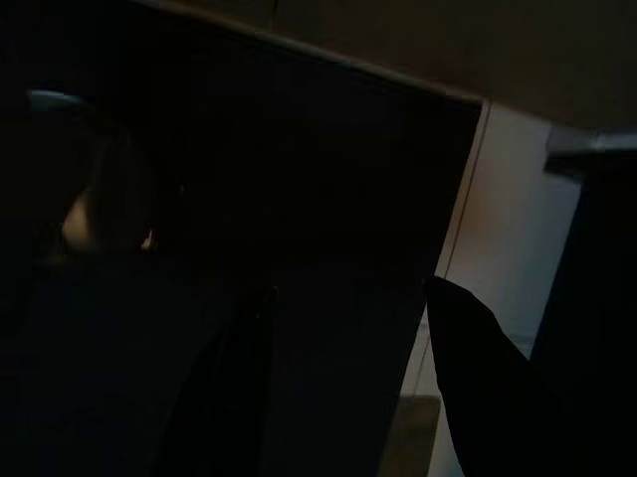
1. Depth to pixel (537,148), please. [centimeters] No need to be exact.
76
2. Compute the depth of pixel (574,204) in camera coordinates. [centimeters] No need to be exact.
81
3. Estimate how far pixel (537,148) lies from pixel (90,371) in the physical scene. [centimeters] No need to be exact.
88
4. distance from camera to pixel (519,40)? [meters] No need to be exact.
0.40
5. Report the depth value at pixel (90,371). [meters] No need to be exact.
0.63
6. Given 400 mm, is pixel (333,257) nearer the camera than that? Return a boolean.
False
